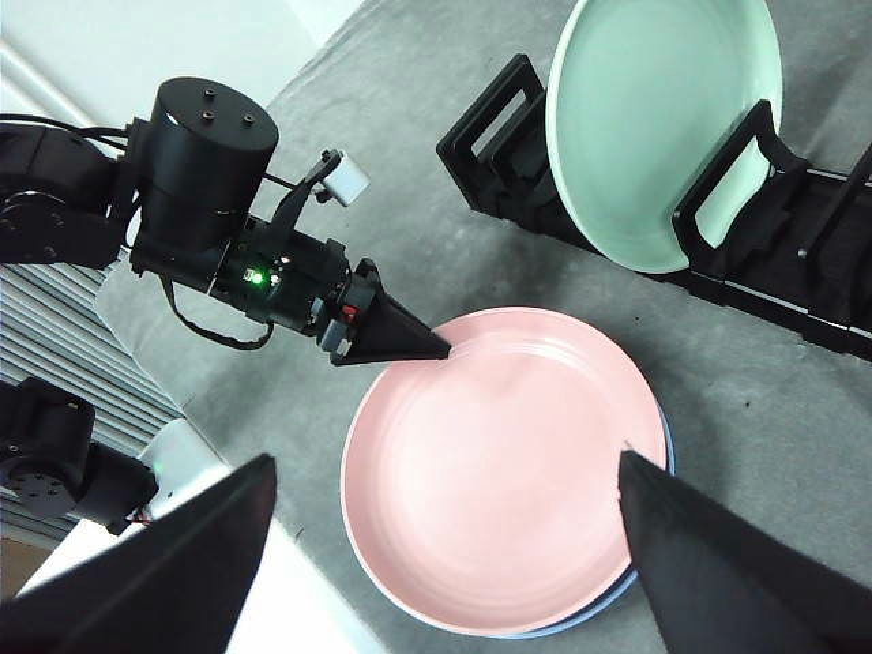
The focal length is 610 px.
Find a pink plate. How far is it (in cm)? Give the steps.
Position in the image: (504, 465)
Endpoints: (446, 629), (558, 314)
Size in pixels = √((558 - 446)² + (629 - 314)²) = 334 px
Actual size ≈ 20.7 cm
Distance = focal length × actual size / size in pixels = 610 × 20.7 / 334 = 37.8 cm
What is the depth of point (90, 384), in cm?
157.9
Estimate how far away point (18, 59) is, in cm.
122.9
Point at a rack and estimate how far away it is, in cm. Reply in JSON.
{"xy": [763, 260], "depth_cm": 41.0}
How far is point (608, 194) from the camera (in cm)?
39.5
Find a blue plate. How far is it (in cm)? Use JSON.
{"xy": [586, 613], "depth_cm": 33.5}
